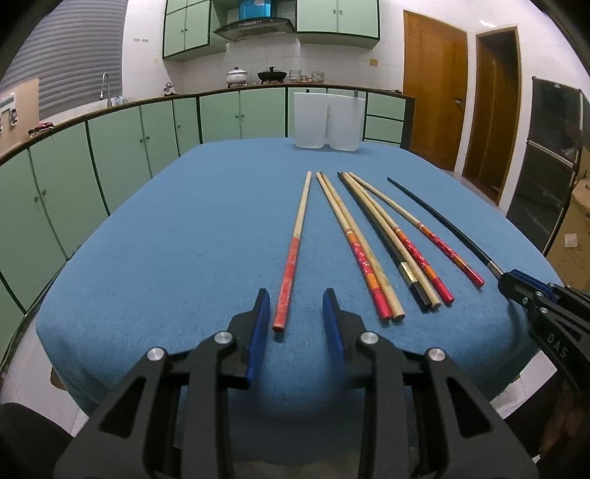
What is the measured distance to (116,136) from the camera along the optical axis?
3.318 ft

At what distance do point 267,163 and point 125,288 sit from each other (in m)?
0.297

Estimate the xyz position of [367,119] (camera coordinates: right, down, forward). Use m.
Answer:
(0.658, -1.140, 1.818)

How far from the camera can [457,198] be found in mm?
285

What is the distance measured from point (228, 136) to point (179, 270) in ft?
7.600

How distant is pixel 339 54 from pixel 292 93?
0.889 meters

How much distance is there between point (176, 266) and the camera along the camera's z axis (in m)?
0.155

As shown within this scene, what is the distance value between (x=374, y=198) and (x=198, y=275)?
0.208m

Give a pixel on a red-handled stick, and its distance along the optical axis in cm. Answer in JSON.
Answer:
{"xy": [291, 265], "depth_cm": 15.2}

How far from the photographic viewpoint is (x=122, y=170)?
3.777ft

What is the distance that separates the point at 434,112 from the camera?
204.6 centimetres

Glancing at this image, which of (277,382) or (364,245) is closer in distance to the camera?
(277,382)

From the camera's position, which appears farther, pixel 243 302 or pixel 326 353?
pixel 243 302

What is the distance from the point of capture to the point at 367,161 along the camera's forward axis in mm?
397

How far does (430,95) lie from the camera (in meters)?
1.934

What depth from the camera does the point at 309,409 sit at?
0.081 m

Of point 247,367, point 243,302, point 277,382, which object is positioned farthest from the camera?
point 243,302

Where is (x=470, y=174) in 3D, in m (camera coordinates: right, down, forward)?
(2.315, -0.887, 2.254)
